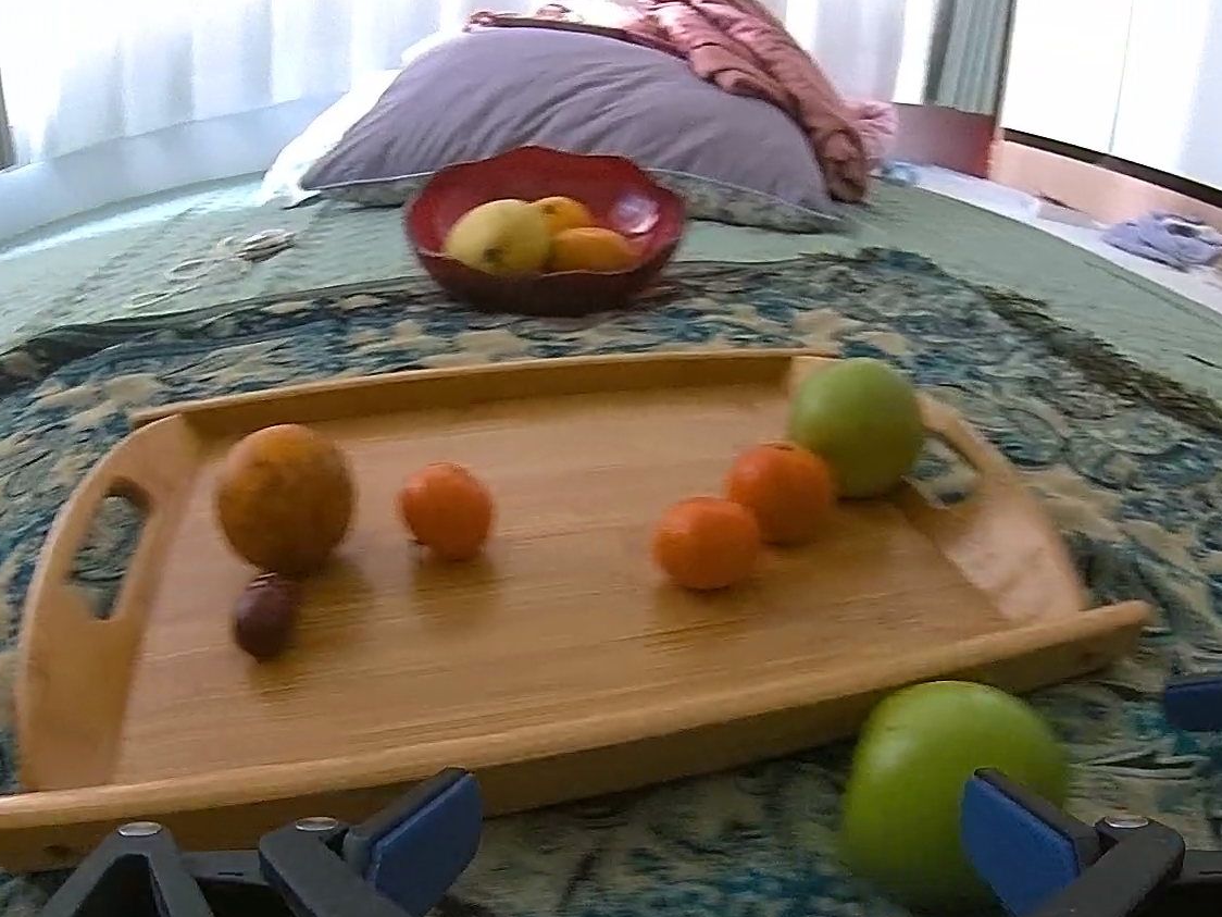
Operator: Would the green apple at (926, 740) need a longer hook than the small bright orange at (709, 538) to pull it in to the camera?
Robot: No
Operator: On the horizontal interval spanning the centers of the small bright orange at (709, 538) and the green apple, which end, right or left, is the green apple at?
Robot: Right
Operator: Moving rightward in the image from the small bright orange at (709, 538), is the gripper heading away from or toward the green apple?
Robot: Toward
